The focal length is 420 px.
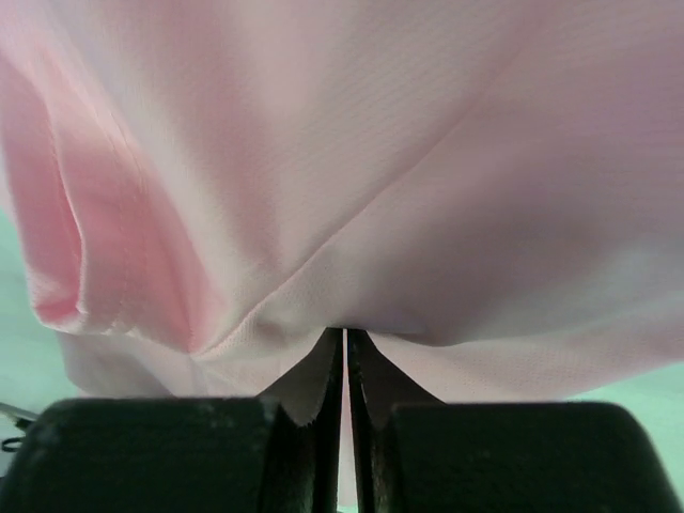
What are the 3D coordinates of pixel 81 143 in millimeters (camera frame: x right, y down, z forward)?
(-92, -41, 142)

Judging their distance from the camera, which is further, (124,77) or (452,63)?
(124,77)

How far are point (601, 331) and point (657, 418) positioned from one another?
0.038 metres

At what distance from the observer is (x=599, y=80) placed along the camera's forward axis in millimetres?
89

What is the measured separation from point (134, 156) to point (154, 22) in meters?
0.051

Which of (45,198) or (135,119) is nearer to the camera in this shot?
(135,119)

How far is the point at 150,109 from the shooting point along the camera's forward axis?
4.87 inches

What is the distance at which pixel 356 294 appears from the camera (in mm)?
149

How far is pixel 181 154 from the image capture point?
5.15 inches

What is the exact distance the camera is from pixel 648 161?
96 mm

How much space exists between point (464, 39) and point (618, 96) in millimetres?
35

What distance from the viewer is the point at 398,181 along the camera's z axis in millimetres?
119

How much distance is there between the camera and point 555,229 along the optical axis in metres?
0.113

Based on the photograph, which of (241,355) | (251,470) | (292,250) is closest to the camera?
(251,470)

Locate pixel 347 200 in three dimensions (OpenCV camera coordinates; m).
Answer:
(-0.001, -0.019, 0.125)

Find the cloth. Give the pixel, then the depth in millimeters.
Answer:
(448, 160), 112 millimeters

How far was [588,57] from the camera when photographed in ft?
0.283

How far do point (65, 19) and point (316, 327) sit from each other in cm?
12.2
